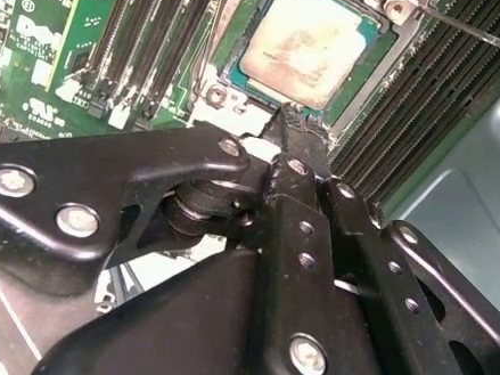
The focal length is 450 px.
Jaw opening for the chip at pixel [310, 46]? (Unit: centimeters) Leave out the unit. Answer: 4
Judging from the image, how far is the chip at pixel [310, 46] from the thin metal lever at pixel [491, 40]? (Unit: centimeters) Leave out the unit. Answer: 8
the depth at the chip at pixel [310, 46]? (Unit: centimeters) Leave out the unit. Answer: 19
